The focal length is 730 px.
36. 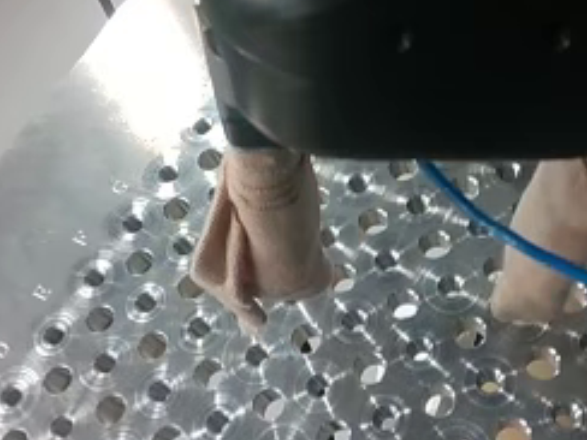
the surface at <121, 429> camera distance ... 20.5 cm
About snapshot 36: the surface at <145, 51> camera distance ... 27.6 cm
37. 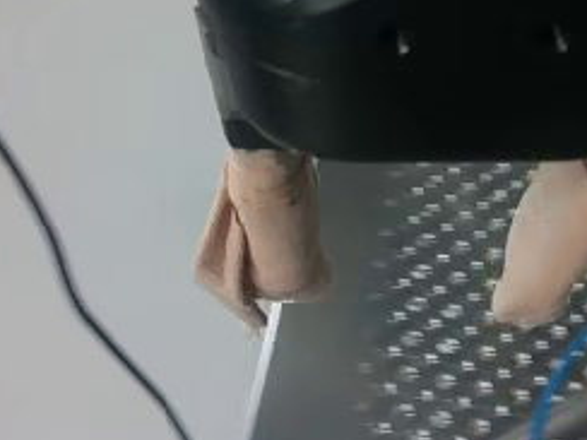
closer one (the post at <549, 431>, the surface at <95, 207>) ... The post at <549, 431>
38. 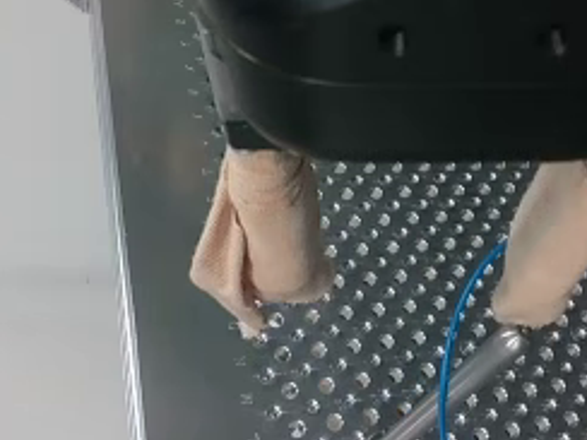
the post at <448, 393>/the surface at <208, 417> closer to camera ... The post at <448, 393>
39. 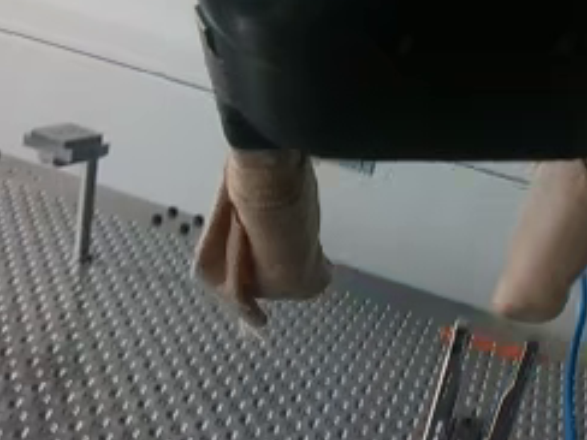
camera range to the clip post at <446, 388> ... 29.0 cm
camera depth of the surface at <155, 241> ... 70.4 cm
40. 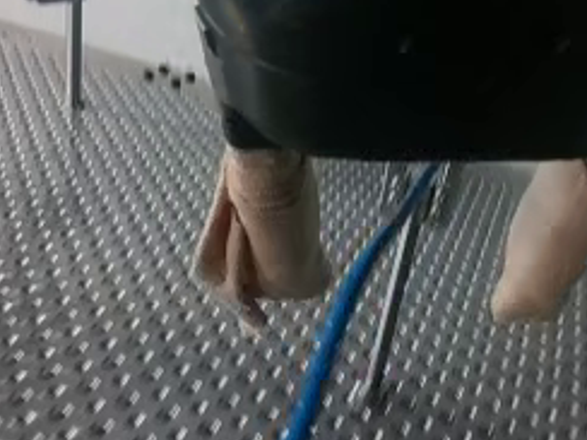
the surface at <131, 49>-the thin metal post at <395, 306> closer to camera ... The thin metal post at <395, 306>
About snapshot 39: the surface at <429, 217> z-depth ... 114.7 cm
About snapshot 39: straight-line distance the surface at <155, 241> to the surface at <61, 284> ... 12.4 cm
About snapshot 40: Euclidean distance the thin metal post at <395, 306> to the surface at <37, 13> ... 117.9 cm
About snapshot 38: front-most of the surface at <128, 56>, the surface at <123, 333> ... The surface at <123, 333>
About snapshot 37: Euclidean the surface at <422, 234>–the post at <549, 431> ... 17.1 cm
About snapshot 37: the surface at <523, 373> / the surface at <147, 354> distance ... 19.9 cm
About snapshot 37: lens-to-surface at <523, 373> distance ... 38.3 cm
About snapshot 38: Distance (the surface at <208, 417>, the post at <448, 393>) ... 13.5 cm
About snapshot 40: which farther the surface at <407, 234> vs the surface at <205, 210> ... The surface at <205, 210>
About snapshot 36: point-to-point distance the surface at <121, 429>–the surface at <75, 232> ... 6.9 cm
